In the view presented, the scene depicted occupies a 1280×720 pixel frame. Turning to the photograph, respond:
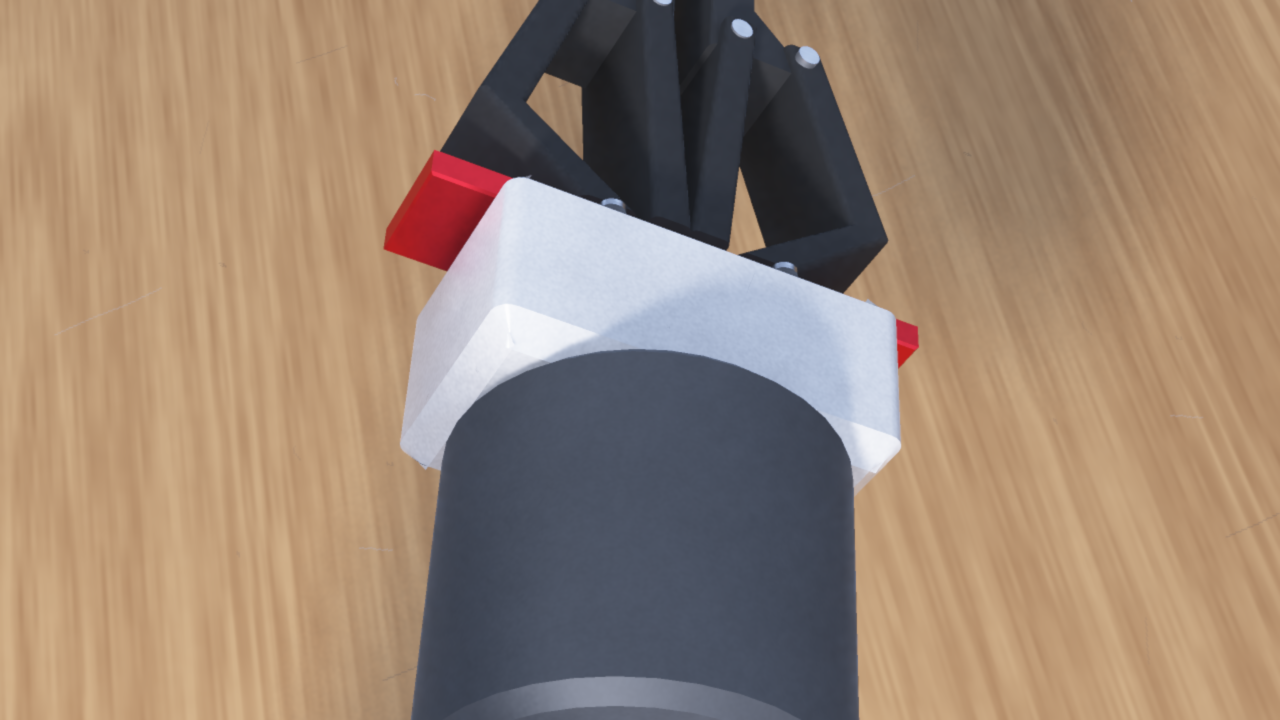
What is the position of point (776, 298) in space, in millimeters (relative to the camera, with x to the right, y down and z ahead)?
(24, -11, 393)

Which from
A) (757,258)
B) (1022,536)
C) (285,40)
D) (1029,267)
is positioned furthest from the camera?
(285,40)

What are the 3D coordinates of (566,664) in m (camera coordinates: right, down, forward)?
(-0.010, 0.043, 0.324)

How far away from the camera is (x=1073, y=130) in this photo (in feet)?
2.768

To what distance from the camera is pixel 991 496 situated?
0.744m

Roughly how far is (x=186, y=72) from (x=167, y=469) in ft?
0.606

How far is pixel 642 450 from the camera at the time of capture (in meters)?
0.347

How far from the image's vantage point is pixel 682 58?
45.7 cm

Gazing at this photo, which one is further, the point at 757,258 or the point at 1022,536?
the point at 1022,536

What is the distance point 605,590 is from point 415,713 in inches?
1.50

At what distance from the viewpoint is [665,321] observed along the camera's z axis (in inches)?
14.85

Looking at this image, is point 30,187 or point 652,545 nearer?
point 652,545

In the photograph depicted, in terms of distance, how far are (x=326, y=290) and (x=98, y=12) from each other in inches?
6.81

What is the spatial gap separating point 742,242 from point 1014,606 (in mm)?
172

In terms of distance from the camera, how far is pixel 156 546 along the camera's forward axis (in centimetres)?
73.4

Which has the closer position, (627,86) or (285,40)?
(627,86)

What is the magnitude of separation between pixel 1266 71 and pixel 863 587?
0.927 feet

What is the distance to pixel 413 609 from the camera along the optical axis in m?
0.719

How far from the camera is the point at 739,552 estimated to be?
1.111 ft

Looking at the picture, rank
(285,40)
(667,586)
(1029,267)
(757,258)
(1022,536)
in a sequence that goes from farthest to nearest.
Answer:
(285,40), (1029,267), (1022,536), (757,258), (667,586)

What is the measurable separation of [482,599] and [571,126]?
0.521m

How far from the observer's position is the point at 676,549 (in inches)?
13.21

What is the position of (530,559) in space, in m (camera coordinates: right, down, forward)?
(-0.016, 0.030, 0.339)
